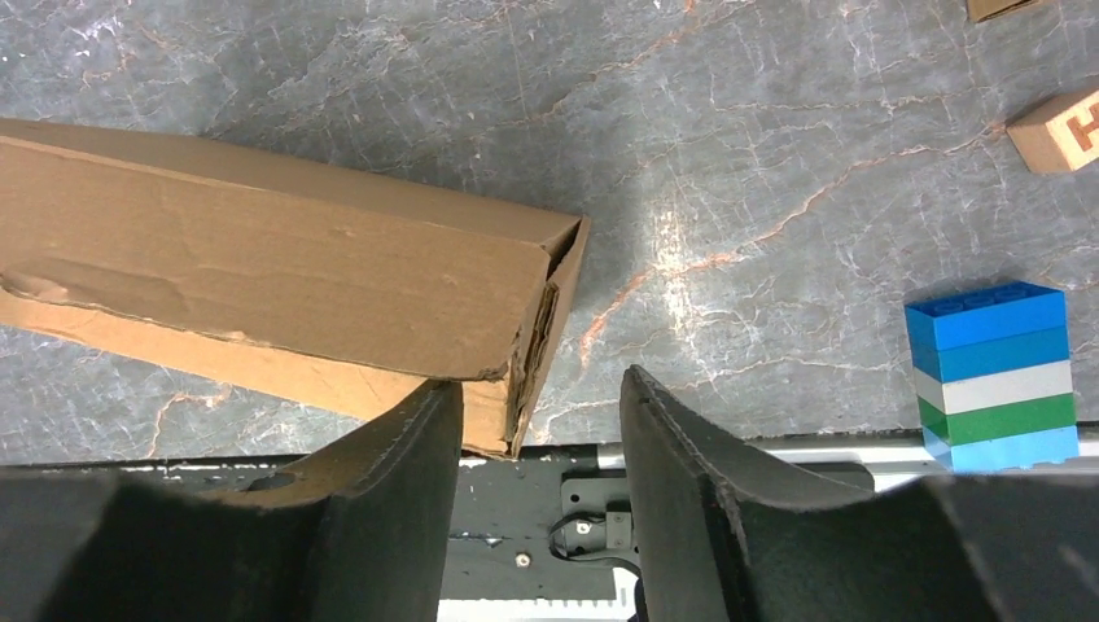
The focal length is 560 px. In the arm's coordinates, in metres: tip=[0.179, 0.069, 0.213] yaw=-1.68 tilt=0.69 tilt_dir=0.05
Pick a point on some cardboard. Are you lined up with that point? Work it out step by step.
Cardboard: pixel (322, 284)
Spot straight below the gripper: (589, 272)
Gap right in the picture ≈ -0.064 m
Gap up in the picture ≈ 0.023 m, ignoring height (the point only appears below the landing spot because of the viewpoint)
Picture right, in the arm's axes = (cos(yaw), sin(yaw)) = (cos(-1.68), sin(-1.68)) = (-0.109, -0.994)
Picture up, in the arm's axes = (-sin(yaw), cos(yaw)) = (0.994, -0.109)
Move = gap right · picture right + gap up · picture up = -0.064 · (-0.109, -0.994) + 0.023 · (0.994, -0.109) = (0.030, 0.061) m
Goal = tip + move = (0.179, 0.069) + (0.030, 0.061) = (0.209, 0.130) m
Length of the move = √(0.030² + 0.061²) = 0.068 m
Lined up (within 0.02 m)? 0.068 ≥ 0.02, so no
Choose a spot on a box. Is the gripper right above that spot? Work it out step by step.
Box: pixel (1055, 135)
Spot straight below the gripper: (589, 272)
Gap right in the picture ≈ 0.233 m
Gap up in the picture ≈ 0.077 m
Picture right, in the arm's axes = (cos(yaw), sin(yaw)) = (cos(-1.68), sin(-1.68)) = (-0.109, -0.994)
Picture up, in the arm's axes = (-sin(yaw), cos(yaw)) = (0.994, -0.109)
Move = gap right · picture right + gap up · picture up = 0.233 · (-0.109, -0.994) + 0.077 · (0.994, -0.109) = (0.051, -0.240) m
Goal = tip + move = (0.179, 0.069) + (0.051, -0.240) = (0.230, -0.171) m
Length of the move = √(0.051² + (-0.240)²) = 0.245 m
Lined up (within 0.02 m)? 0.245 ≥ 0.02, so no
